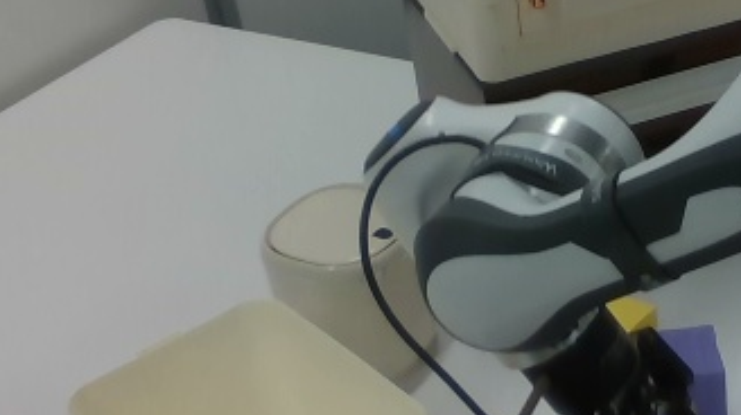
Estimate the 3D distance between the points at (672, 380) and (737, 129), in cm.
38.9
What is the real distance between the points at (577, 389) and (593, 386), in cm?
1.1
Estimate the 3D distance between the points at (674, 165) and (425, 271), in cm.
16.4
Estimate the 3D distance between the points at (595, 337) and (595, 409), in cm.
5.1
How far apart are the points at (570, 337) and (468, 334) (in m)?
0.141
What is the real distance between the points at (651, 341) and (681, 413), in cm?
6.1
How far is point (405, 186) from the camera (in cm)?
85.8
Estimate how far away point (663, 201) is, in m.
0.696
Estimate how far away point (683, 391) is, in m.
1.013
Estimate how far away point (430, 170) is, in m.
0.856
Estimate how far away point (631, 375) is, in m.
0.932
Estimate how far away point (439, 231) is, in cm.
76.3
